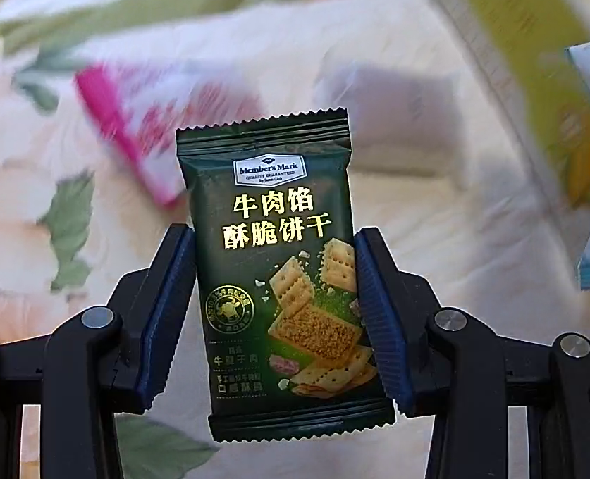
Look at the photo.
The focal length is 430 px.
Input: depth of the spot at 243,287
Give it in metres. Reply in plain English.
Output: The z-distance from the camera to the spot at 243,287 is 0.120 metres.
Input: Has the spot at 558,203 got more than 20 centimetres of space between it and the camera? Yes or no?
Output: yes
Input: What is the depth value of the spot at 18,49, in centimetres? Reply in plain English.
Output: The range from the camera to the spot at 18,49 is 47.9 centimetres.
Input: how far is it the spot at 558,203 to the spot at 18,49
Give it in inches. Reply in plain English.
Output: The distance of the spot at 558,203 from the spot at 18,49 is about 26.5 inches.
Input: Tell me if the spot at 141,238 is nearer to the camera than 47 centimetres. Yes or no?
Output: yes
